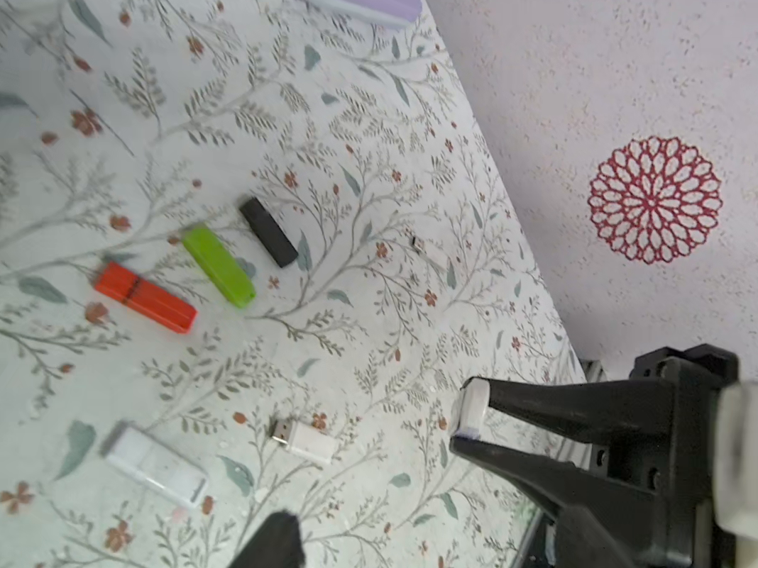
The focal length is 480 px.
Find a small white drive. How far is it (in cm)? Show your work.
Location: (139, 456)
Edge pixels: (114, 441), (203, 494)
Size in pixels = sqrt((203 - 114)^2 + (494 - 441)^2) = 104 px
Physical size: about 5.6 cm
Depth = focal length * physical size / size in pixels = 480 * 5.6 / 104 = 25.8 cm
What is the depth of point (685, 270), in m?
0.69
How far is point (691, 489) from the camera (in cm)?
17.2
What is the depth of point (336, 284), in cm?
39.6
